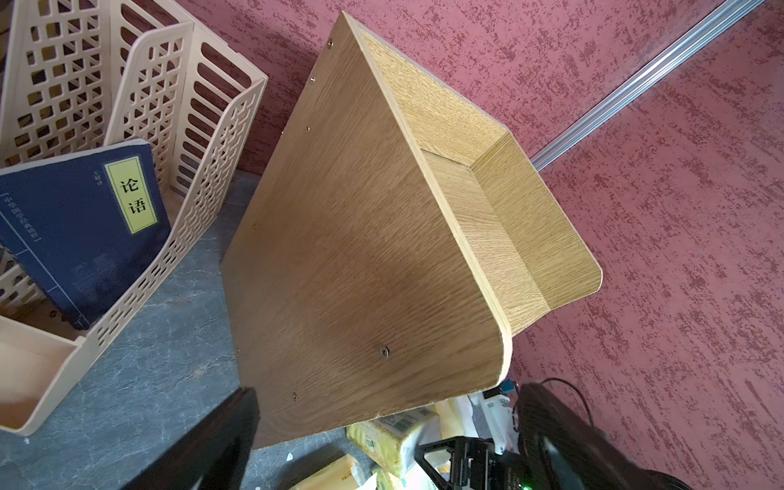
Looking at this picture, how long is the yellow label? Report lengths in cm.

8.6 cm

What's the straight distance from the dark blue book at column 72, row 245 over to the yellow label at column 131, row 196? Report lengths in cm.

6.9 cm

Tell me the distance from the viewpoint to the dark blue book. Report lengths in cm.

28.2 cm

